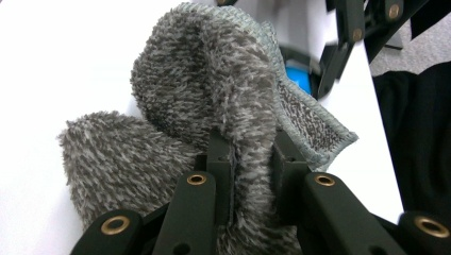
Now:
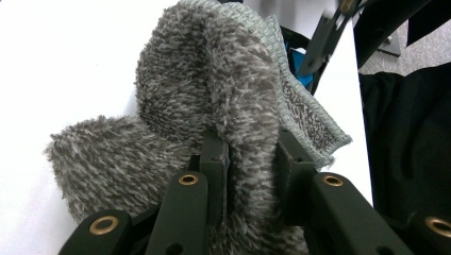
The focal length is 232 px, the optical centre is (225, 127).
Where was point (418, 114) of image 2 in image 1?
[441, 116]
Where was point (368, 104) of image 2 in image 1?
[383, 107]
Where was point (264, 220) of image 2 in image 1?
moved
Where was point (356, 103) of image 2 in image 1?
[376, 115]
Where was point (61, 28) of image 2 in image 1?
[39, 61]
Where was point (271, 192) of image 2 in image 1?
moved
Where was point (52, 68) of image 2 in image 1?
[30, 109]
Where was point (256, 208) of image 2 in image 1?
moved
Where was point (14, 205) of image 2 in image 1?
out of view
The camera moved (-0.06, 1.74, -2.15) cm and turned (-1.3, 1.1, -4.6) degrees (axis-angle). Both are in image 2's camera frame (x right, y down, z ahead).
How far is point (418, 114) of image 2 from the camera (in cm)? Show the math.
Same point in image 1: (441, 116)
Lens distortion: small
Without the rotation = (441, 116) rotated by (1.3, -1.1, 4.6) degrees = (433, 128)
Parallax in x = 433 - 418 = 15 px
Pixels from centre = 433 - 225 = 208 px
Depth = (focal length · move right - pixels from centre · move ahead) / parallax = (232 · (-0.06) - 208 · (-2.15)) / 15 = (-13.92 - (-447.2)) / 15 = 433.28 / 15 = 28.9 cm
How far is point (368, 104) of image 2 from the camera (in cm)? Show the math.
Same point in image 1: (383, 107)
Lens distortion: small
Without the rotation = (383, 107) rotated by (1.3, -1.1, 4.6) degrees = (378, 114)
Parallax in x = 378 - 368 = 10 px
Pixels from centre = 378 - 225 = 153 px
Depth = (focal length · move right - pixels from centre · move ahead) / parallax = (232 · (-0.06) - 153 · (-2.15)) / 10 = (-13.92 - (-328.95)) / 10 = 315.03 / 10 = 31.5 cm
